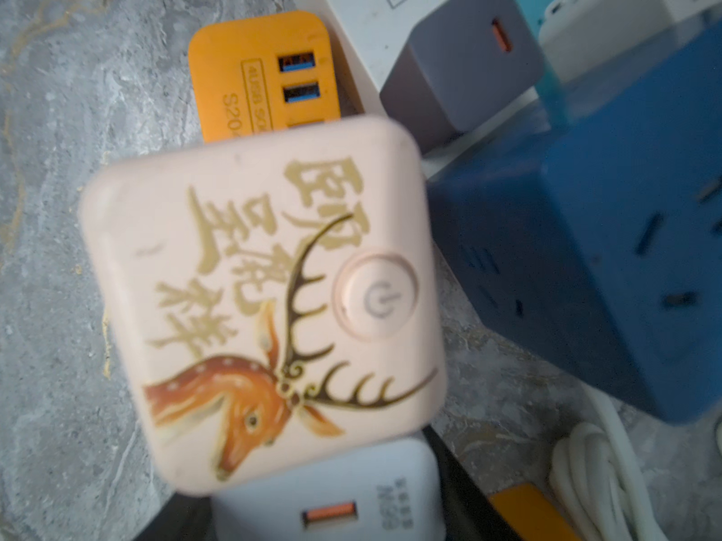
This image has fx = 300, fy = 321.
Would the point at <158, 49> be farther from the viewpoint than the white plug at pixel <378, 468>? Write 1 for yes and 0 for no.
1
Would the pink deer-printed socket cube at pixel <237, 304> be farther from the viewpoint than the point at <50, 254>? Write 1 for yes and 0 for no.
0
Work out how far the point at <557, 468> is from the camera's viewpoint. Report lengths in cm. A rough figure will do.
17 cm
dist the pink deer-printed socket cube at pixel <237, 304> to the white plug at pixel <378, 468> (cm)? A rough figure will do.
4 cm
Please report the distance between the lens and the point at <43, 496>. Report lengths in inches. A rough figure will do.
5 in
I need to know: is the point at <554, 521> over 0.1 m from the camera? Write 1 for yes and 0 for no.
1
